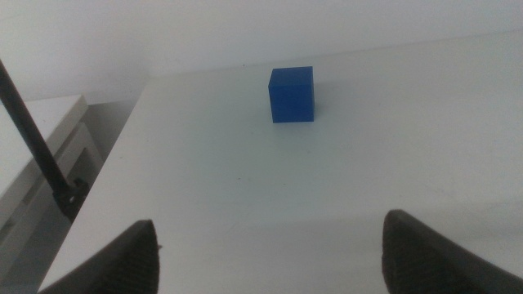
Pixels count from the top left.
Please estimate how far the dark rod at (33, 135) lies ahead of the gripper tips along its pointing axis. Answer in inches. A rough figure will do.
About 11 in
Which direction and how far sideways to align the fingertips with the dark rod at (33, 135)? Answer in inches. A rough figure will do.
Left 10 in
